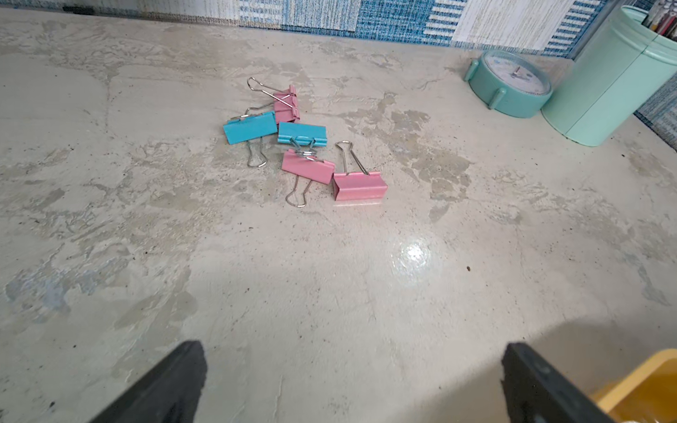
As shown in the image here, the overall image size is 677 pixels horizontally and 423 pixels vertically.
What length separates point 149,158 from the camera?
0.962ft

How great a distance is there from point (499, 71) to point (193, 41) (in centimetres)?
44.1

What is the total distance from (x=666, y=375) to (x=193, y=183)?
0.39m

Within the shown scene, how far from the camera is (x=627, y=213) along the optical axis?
38.1cm

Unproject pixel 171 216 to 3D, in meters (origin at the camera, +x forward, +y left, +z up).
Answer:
(0.267, 0.136, -0.003)

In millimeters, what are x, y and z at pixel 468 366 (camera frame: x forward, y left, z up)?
(245, -100, -110)

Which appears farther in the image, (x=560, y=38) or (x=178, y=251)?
(x=560, y=38)

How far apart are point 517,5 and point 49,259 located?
75.1cm

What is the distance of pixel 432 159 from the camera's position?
36.6 cm

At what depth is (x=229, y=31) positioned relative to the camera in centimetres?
42.8

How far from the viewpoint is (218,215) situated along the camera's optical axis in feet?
0.90

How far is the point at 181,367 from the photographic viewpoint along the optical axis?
0.294 ft

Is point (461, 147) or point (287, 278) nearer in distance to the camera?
point (287, 278)

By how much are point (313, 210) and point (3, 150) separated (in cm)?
25.9

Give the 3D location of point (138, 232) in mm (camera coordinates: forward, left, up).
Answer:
(255, 154, -14)

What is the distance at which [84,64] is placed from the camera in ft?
1.13

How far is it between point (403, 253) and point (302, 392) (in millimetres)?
132

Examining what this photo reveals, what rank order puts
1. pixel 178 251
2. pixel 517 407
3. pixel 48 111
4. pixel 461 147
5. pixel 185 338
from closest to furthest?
pixel 517 407, pixel 185 338, pixel 178 251, pixel 48 111, pixel 461 147

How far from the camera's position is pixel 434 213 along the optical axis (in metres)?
0.32

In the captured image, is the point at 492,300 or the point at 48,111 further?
the point at 48,111

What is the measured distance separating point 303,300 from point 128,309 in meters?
0.12

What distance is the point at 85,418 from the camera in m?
0.19

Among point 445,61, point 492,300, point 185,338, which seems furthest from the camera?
point 445,61
